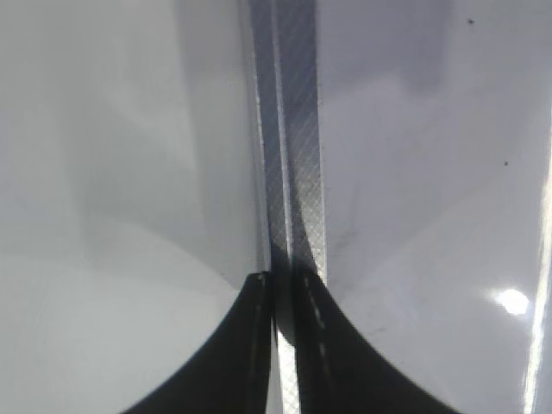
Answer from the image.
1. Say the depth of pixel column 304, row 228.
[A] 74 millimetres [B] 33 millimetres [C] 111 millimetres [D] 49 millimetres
[C] 111 millimetres
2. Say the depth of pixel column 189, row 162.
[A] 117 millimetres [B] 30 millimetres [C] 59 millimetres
[A] 117 millimetres
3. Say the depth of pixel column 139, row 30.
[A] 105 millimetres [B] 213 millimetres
[A] 105 millimetres
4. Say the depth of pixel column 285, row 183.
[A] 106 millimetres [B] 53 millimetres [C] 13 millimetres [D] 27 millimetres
[A] 106 millimetres
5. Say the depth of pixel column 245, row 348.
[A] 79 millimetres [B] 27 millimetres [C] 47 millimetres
[A] 79 millimetres
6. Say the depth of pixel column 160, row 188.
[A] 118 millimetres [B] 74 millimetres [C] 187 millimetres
[A] 118 millimetres
